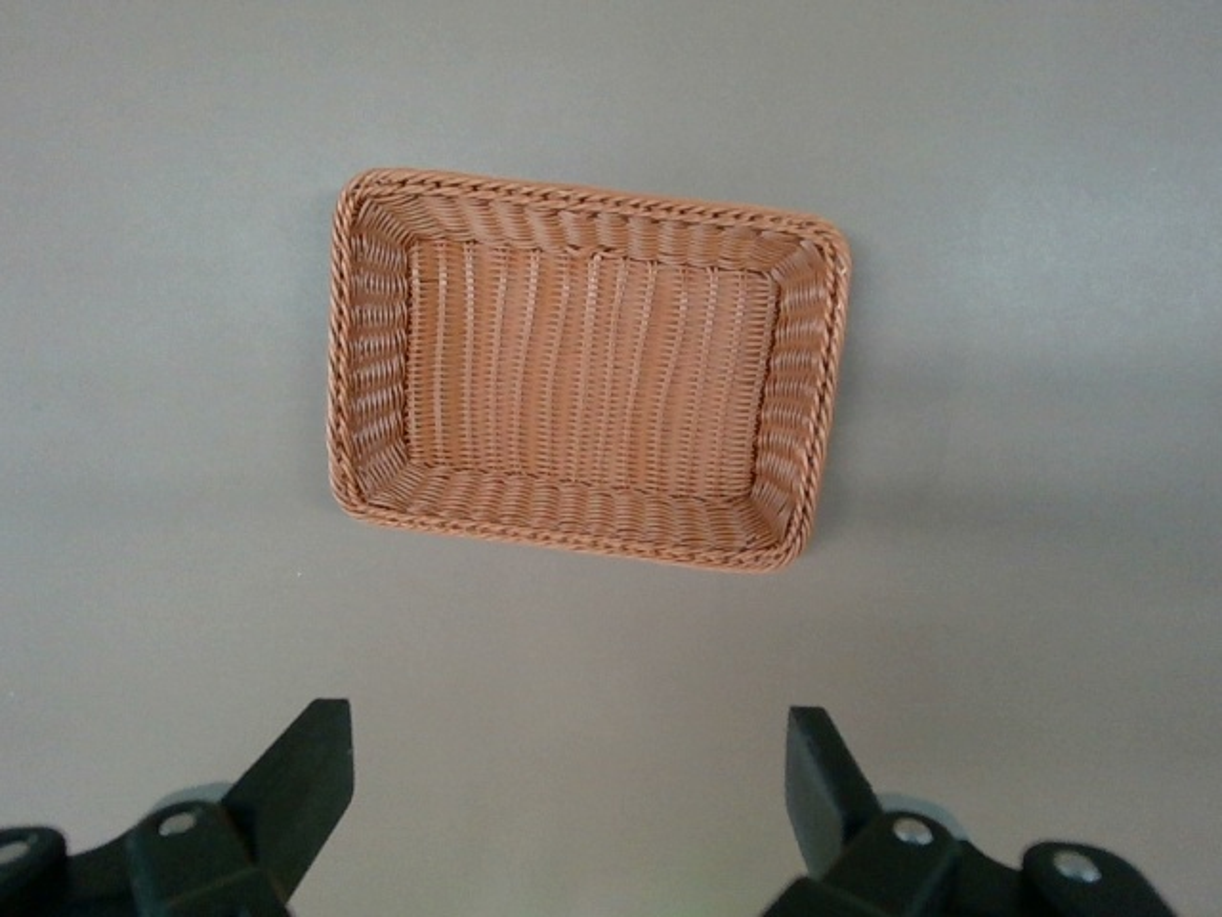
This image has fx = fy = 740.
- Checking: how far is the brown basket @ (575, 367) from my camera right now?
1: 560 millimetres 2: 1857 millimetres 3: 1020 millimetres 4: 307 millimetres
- 1: 560 millimetres
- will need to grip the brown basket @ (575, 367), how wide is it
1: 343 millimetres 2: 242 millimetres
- 2: 242 millimetres
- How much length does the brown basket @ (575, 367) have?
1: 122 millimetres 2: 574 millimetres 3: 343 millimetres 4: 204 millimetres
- 3: 343 millimetres
